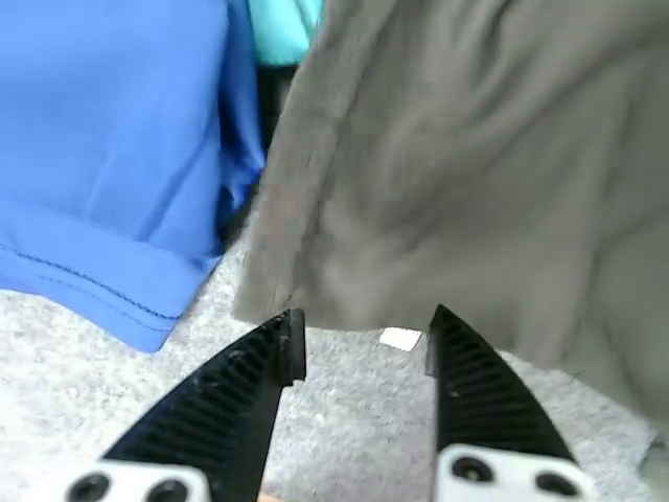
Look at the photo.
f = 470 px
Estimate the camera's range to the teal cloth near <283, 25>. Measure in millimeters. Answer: 115
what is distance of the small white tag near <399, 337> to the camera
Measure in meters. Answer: 0.189
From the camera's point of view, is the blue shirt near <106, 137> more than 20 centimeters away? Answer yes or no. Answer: No.
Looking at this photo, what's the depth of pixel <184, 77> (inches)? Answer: 4.2
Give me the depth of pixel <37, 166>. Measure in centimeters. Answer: 12.2
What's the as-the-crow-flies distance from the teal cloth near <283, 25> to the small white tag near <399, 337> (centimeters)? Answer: 12.3
